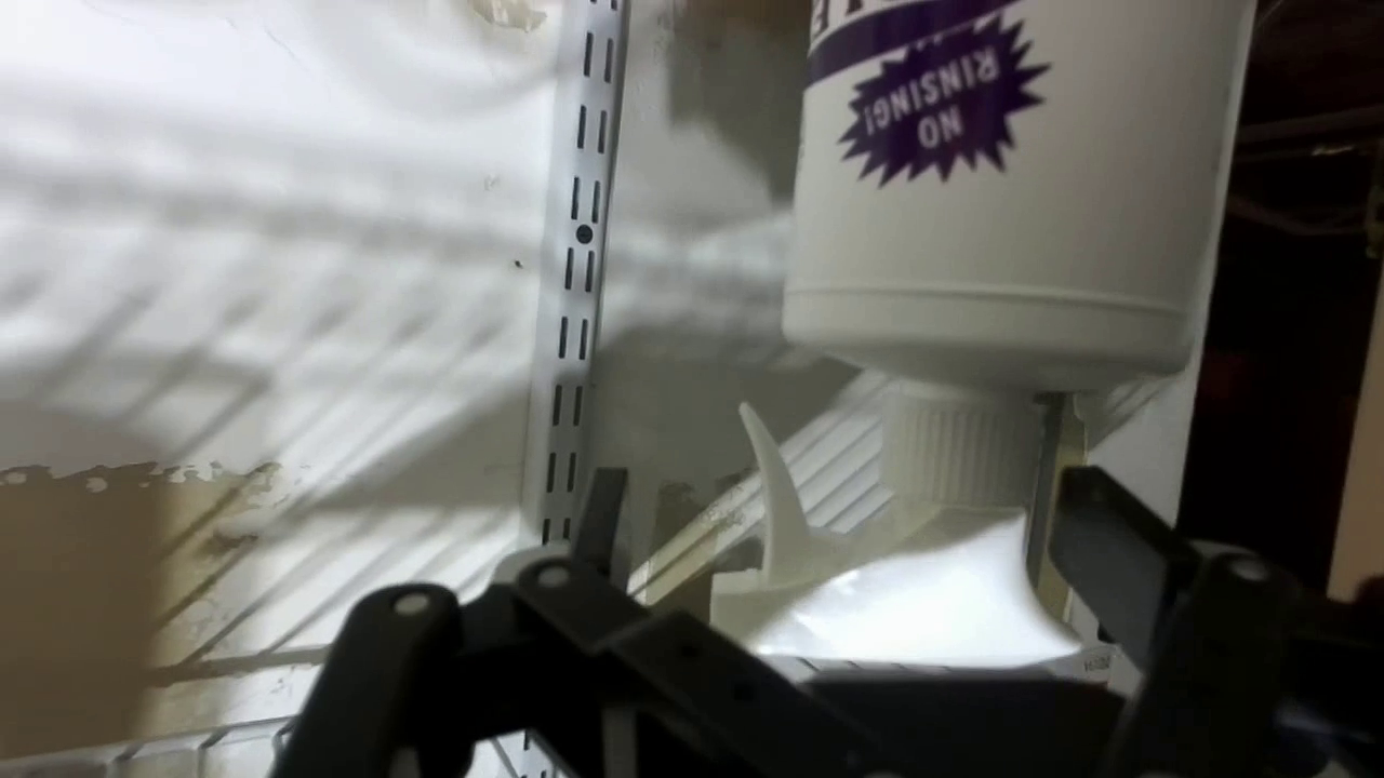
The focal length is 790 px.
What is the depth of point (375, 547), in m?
0.346
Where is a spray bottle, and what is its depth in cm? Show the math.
Position in the image: (995, 238)
Endpoints: (786, 288), (1188, 356)
Size in the image = sqrt((1188 - 786)**2 + (356 - 288)**2) = 408 px
Actual size ~ 7.2 cm
Distance = focal length * actual size / size in the image = 790 * 7.2 / 408 = 13.9 cm
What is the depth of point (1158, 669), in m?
0.088
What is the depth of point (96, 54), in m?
0.274
